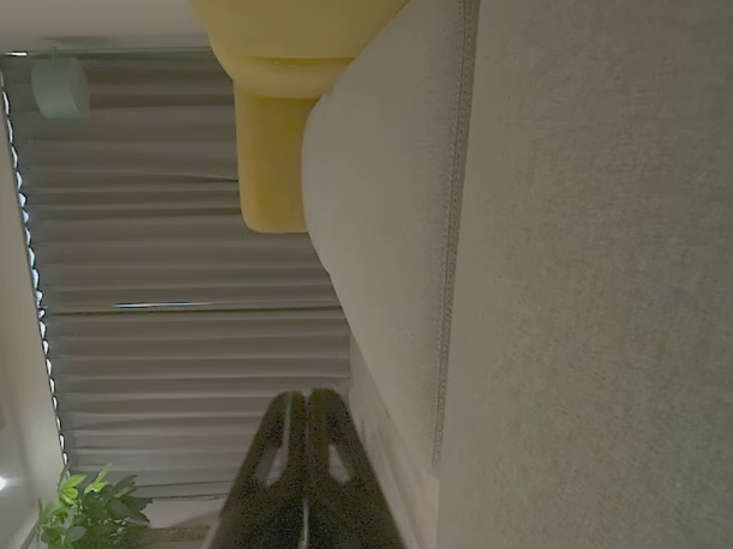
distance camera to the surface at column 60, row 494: 3.3 m.
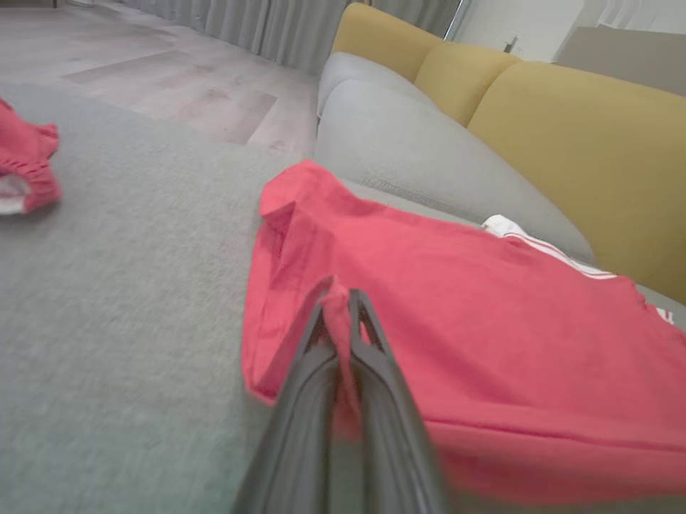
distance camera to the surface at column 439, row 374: 0.2 m.
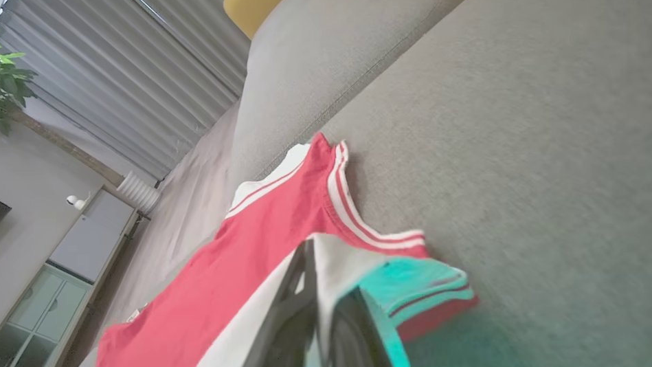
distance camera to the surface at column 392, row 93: 0.3 m.
